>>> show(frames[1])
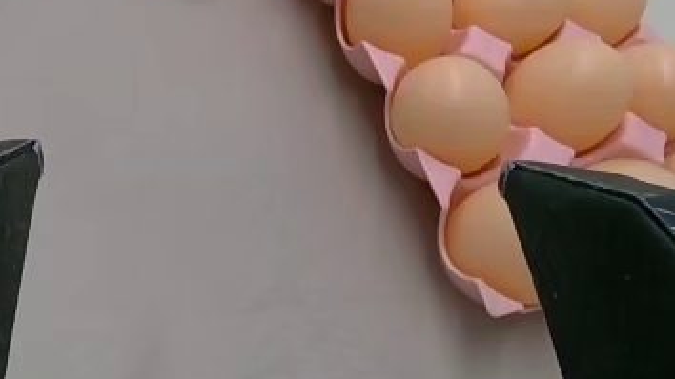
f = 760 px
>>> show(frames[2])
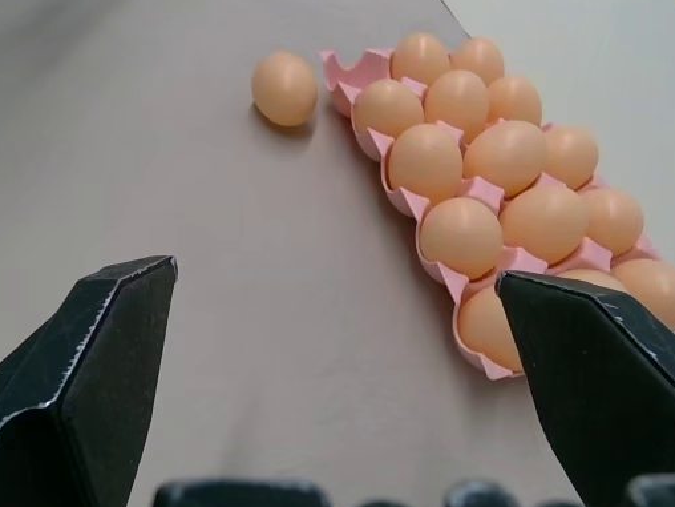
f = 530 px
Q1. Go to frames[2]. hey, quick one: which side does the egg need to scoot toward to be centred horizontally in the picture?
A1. left

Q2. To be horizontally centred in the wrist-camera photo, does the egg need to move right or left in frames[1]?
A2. left

